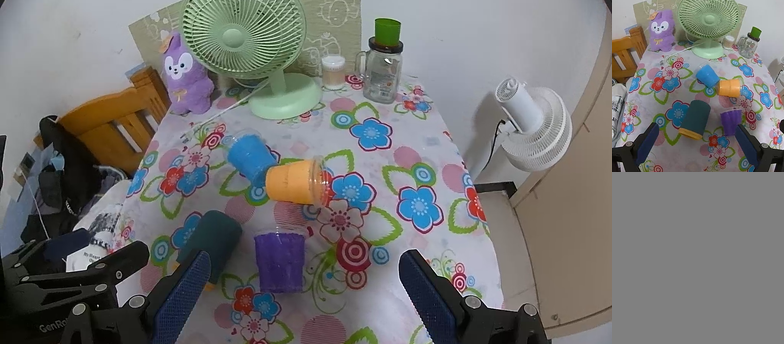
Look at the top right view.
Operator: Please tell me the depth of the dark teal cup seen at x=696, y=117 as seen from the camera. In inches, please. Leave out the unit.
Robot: 10.4
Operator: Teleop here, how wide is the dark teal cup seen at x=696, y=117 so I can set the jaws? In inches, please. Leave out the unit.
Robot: 2.6
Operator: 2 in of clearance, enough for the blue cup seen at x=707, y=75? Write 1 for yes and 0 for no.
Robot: 0
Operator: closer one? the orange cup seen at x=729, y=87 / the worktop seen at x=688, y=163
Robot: worktop
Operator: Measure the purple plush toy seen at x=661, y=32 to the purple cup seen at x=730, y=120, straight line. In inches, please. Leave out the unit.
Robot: 18.4
